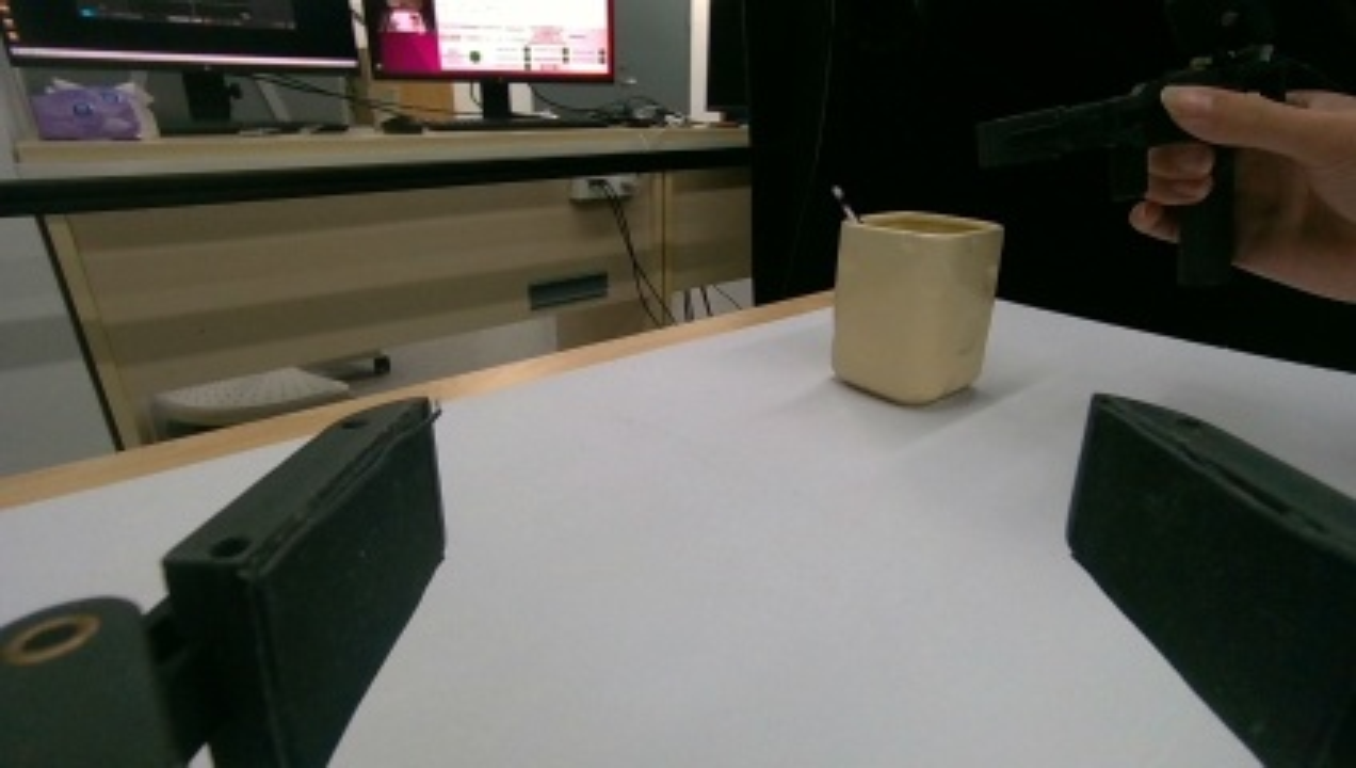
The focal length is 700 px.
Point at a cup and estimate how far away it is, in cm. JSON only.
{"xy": [916, 286], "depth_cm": 41.1}
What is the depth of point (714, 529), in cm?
31.7
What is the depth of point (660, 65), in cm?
299.9
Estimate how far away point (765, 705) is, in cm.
22.3
